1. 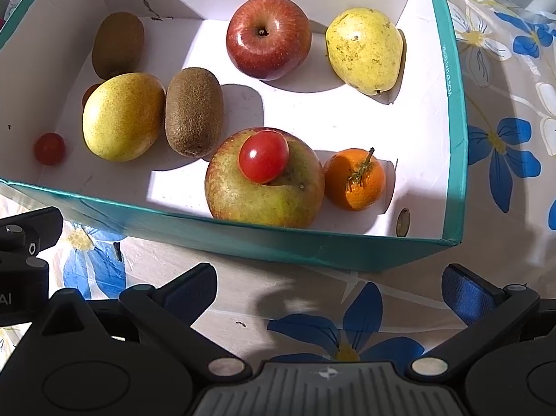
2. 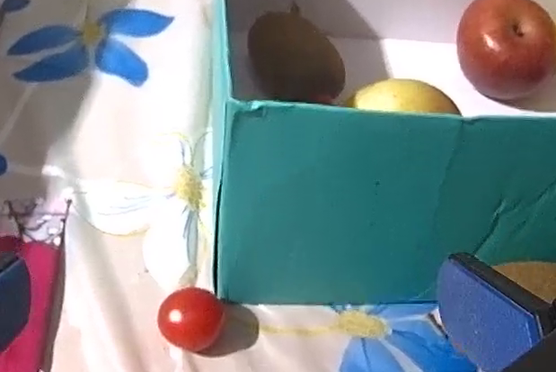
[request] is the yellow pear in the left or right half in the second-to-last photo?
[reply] Right.
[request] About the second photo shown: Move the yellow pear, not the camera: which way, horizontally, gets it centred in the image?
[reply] Left.
